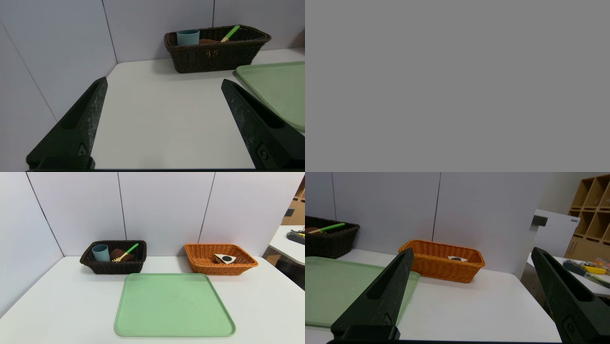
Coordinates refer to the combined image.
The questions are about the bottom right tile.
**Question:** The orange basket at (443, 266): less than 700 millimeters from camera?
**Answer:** Yes

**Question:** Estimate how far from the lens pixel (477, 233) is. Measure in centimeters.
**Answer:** 66.2

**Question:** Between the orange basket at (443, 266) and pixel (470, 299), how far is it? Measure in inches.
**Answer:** 5.5

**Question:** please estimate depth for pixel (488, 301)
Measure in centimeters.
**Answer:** 47.0

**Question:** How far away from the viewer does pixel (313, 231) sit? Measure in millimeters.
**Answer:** 533

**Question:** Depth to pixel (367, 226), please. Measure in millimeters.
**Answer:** 645

